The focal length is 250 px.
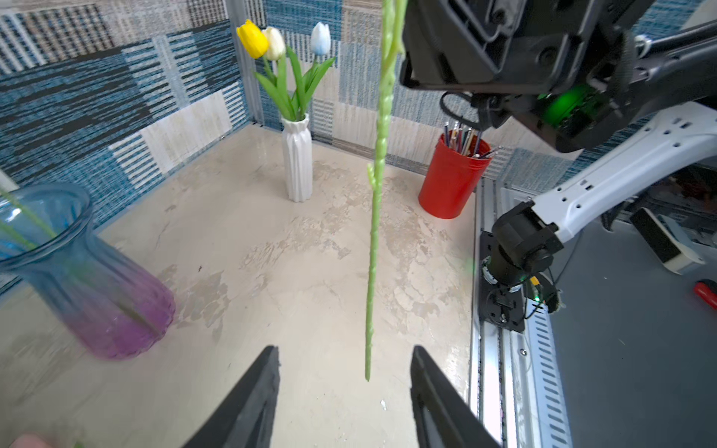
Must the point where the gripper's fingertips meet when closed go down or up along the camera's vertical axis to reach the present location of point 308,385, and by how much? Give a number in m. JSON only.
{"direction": "down", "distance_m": 0.168}

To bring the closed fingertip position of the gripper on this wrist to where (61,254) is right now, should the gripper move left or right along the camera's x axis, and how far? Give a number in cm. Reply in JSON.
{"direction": "left", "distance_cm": 26.5}

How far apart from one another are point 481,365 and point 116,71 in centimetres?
81.1

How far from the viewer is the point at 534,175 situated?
2.136 feet

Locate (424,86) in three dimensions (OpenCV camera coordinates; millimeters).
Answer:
(51, -81, 165)

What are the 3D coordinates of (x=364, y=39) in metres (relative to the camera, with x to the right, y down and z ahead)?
(0.043, -0.399, 0.599)

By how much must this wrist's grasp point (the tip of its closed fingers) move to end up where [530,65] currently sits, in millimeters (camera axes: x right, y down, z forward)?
(91, -121, 29)

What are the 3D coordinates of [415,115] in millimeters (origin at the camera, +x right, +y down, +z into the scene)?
(182, -252, 664)

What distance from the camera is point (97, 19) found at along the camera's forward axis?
0.44m

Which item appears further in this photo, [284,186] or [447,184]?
[284,186]

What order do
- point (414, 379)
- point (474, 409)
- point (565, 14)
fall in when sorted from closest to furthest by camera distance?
1. point (414, 379)
2. point (565, 14)
3. point (474, 409)

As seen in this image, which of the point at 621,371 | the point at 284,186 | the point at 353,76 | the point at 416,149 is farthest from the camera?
the point at 416,149

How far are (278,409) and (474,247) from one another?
54.6 centimetres

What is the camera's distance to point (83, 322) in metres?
0.29

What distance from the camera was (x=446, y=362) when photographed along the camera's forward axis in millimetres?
381

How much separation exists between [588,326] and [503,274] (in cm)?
16.3

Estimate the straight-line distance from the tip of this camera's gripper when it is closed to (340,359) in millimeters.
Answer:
314

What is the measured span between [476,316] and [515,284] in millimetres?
92

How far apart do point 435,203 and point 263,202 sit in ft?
1.30

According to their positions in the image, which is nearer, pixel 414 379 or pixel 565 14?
pixel 414 379

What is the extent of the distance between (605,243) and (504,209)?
21.5 centimetres

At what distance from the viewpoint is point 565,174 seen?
62.2cm

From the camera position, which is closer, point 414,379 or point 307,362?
point 414,379

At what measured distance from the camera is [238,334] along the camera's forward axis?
386mm

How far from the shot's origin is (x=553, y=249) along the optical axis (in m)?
0.37

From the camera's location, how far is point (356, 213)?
1.893 ft

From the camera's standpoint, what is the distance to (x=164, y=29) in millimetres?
537
